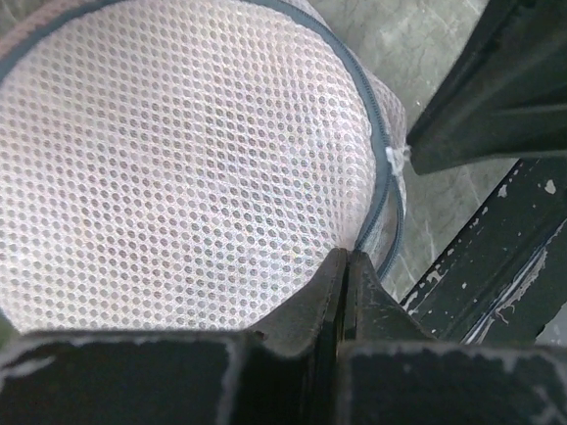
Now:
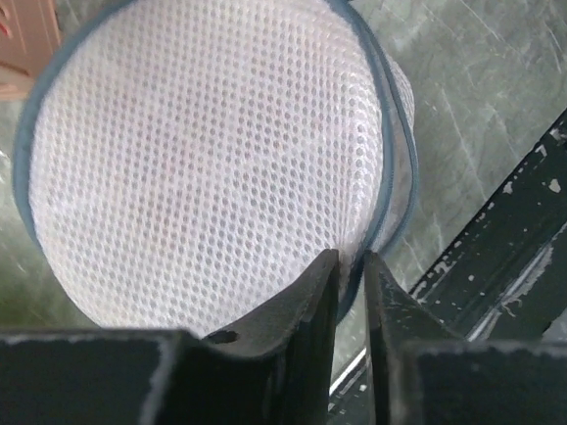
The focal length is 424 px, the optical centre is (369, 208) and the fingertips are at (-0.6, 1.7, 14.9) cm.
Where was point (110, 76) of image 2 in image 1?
[47, 107]
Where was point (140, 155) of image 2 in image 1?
[96, 190]
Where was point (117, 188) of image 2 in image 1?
[78, 231]
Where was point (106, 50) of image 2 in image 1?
[39, 78]
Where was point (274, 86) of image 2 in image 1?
[243, 104]
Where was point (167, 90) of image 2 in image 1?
[118, 115]
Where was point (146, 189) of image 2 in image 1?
[112, 228]
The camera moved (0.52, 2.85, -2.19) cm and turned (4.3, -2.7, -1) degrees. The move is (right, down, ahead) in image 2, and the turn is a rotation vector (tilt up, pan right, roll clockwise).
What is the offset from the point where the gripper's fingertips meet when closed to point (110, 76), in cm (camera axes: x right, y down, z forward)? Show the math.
Same point in image 1: (47, 107)
Lens distortion: small
With the camera's turn undone = (47, 107) rotated by (-4.3, 2.7, 1) degrees = (83, 138)
Shift in y = 138 - 76 = 62 px
Pixels from centre = 138 - 208 = -70 px
Depth = (focal length * move down - pixels from centre * move ahead) / shift = (424 * 2.85 - (-70) * (-2.19)) / 62 = (1208.4 - 153.3) / 62 = 1055.1 / 62 = 17.0 cm
Right of the camera ≈ -10.5 cm
Down from the camera ≈ -5.4 cm
Offset = (right, down, depth) - fingertips = (-10.5, -5.4, 17.0) - (-0.6, 1.7, 14.9) = (-9.9, -7.1, 2.1) cm
Would the fingertips close on that exact spot? no
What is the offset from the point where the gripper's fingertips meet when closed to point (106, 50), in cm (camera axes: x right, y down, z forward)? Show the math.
Same point in image 1: (39, 78)
Lens distortion: small
With the camera's turn undone = (39, 78) rotated by (-4.3, 2.7, 1) degrees = (78, 111)
Shift in y = 111 - 50 = 61 px
Pixels from centre = 111 - 208 = -97 px
Depth = (focal length * move down - pixels from centre * move ahead) / shift = (424 * 2.85 - (-97) * (-2.19)) / 61 = (1208.4 - 212.43) / 61 = 995.97 / 61 = 16.3 cm
Right of the camera ≈ -10.2 cm
Down from the camera ≈ -6.2 cm
Offset = (right, down, depth) - fingertips = (-10.2, -6.2, 16.3) - (-0.6, 1.7, 14.9) = (-9.6, -7.9, 1.4) cm
Would the fingertips close on that exact spot? no
